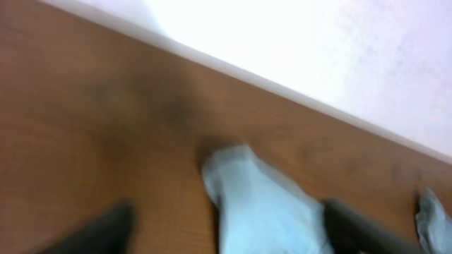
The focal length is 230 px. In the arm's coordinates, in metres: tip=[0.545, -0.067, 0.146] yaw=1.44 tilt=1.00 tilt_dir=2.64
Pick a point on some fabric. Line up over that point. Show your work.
Fabric: pixel (270, 215)
Spot straight below the gripper: (147, 223)
Gap right in the image ≈ 0.146 m
Gap up in the image ≈ 0.013 m
Image right, in the arm's axes = (cos(yaw), sin(yaw)) = (cos(1.44), sin(1.44)) = (0.130, 0.991)
Image up, in the arm's axes = (-sin(yaw), cos(yaw)) = (-0.991, 0.130)
Move = gap right * image right + gap up * image up = 0.146 * (0.130, 0.991) + 0.013 * (-0.991, 0.130) = (0.006, 0.146) m
Target = tip + move = (0.545, -0.067) + (0.006, 0.146) = (0.551, 0.079) m
Distance to move = sqrt(0.006^2 + 0.146^2) = 0.146 m
Lined up before moving (within 0.02 m)? 0.146 >= 0.02, so no
